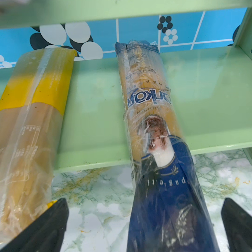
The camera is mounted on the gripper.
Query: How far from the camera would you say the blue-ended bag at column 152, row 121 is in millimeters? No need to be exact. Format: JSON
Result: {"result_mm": 165}
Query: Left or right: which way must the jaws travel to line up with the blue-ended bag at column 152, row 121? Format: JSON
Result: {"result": "right"}
